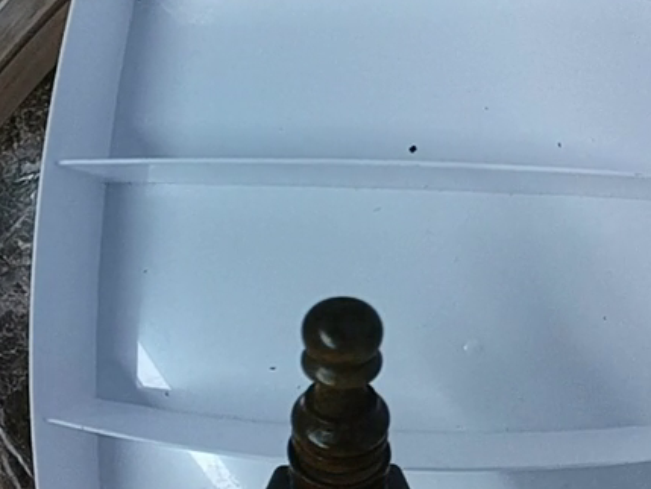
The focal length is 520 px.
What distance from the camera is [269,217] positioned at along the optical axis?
0.549 feet

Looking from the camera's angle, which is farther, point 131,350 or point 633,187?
point 131,350

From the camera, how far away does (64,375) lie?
0.15 m

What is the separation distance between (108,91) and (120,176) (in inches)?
1.34

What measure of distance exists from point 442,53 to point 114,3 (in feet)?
0.39

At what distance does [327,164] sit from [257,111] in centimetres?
3.8

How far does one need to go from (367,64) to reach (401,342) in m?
0.09

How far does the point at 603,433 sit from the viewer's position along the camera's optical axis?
0.15 m

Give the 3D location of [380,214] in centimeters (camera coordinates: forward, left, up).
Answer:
(16.3, -1.7, 0.9)

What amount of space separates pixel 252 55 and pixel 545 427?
160 millimetres

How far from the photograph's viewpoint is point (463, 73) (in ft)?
0.54

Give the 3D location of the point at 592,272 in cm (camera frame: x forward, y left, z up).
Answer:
(15.4, -8.7, -1.0)

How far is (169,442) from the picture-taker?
0.14 m

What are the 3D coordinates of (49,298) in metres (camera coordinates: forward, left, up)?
(0.145, 0.085, -0.017)

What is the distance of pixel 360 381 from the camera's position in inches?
2.78

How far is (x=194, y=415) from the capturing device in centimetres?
16.4

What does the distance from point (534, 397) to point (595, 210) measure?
0.06 metres

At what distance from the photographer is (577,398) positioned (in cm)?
15.1

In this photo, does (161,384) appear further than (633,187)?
Yes

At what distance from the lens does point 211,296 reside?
168 millimetres
